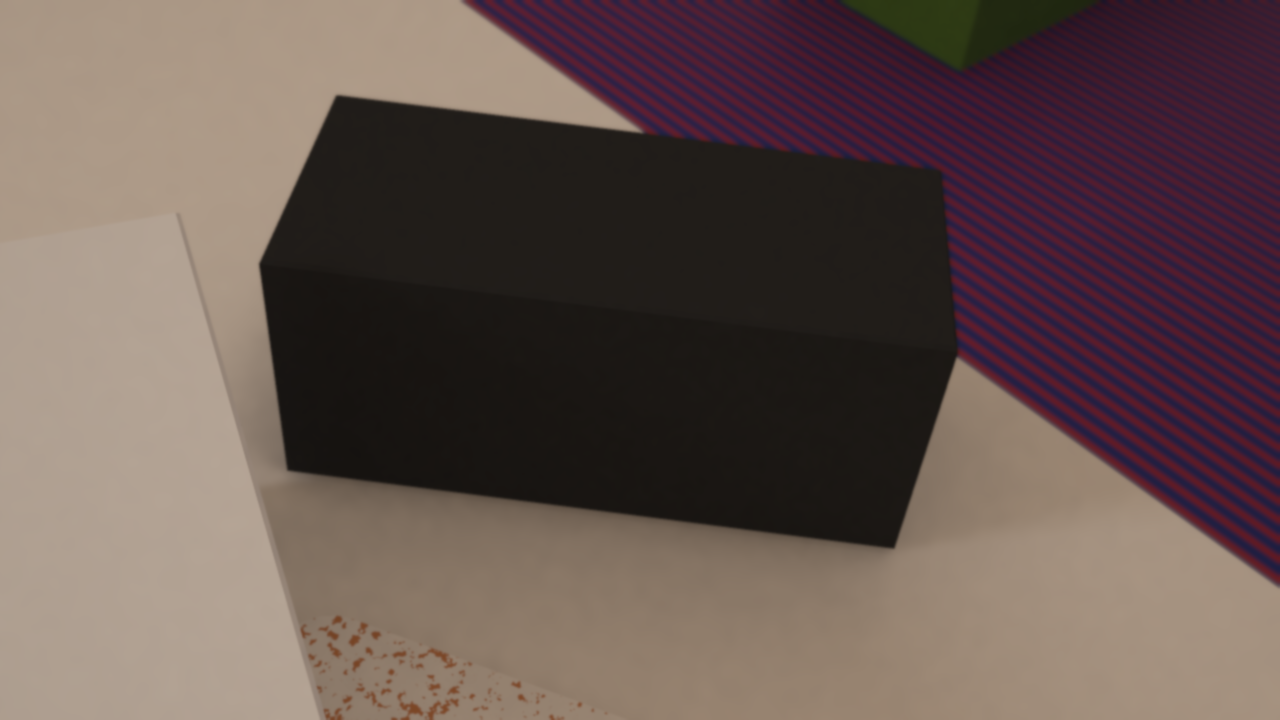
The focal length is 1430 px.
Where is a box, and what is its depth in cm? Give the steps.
Position in the image: (611, 320)
Edge pixels: (261, 277), (954, 363)
Size in the image = √((954 - 261)² + (363 - 277)²) = 698 px
Actual size ≈ 13.4 cm
Distance = focal length × actual size / size in the image = 1430 × 13.4 / 698 = 27.5 cm
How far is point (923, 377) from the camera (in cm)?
27.6
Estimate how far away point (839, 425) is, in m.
0.287
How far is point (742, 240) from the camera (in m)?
0.288
